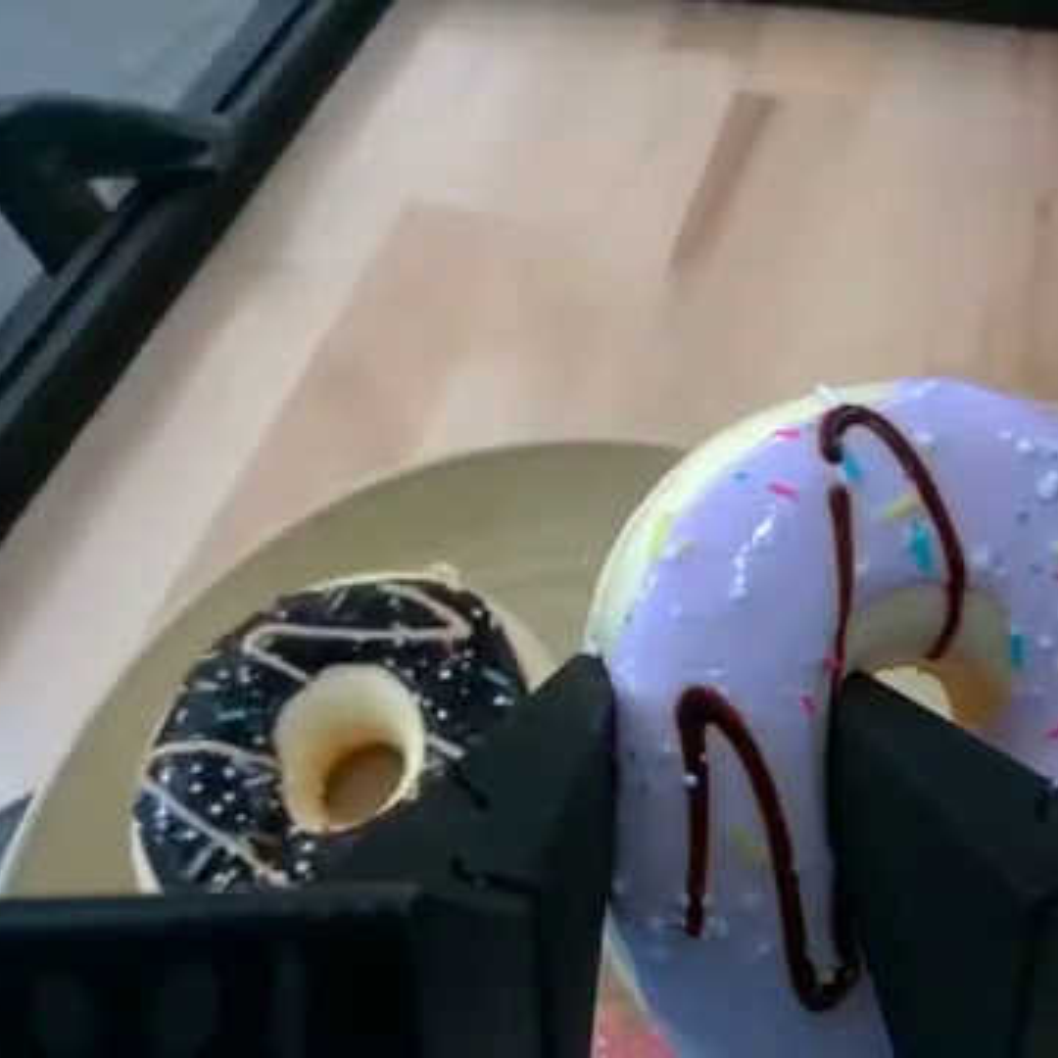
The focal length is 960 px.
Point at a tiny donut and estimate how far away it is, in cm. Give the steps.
Pixel: (357, 686)
Endpoints: (137, 869), (468, 592)
Size in the image = sqrt((468 - 137)**2 + (869 - 592)**2) = 432 px
True size ~ 7.4 cm
Depth = focal length * true size / size in the image = 960 * 7.4 / 432 = 16.4 cm
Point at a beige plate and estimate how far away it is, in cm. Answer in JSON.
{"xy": [506, 512], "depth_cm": 20.2}
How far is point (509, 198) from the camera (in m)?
0.294
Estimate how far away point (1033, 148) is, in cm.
28.2
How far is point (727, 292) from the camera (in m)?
0.265
